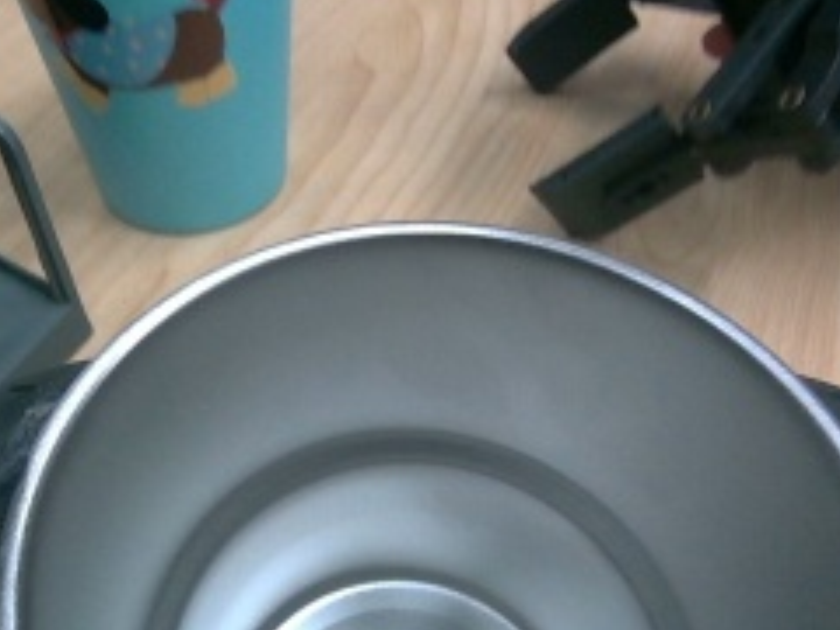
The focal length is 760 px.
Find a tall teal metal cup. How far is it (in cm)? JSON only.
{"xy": [162, 33], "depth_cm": 17.6}
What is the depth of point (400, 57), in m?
0.30
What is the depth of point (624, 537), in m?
0.09
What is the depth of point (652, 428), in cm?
8.2
